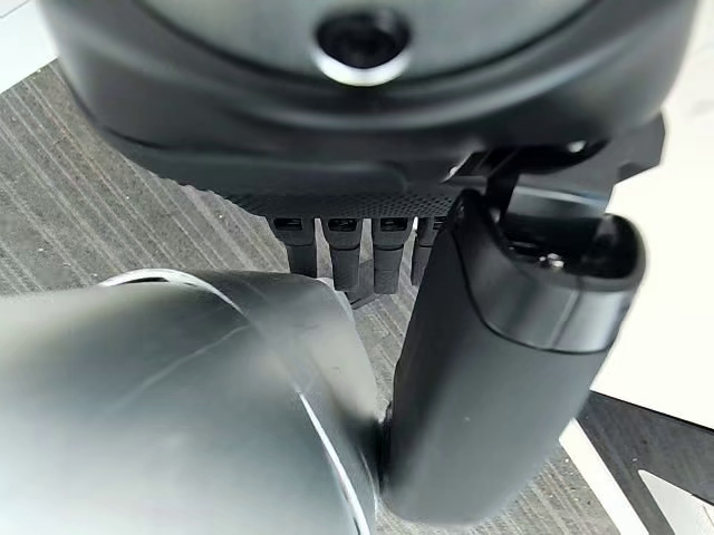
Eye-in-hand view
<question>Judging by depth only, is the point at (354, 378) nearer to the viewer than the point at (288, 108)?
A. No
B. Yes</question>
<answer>A.</answer>
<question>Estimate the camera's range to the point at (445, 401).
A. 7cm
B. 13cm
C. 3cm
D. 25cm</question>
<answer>A.</answer>
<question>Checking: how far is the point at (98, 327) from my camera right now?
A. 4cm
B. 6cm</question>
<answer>B.</answer>
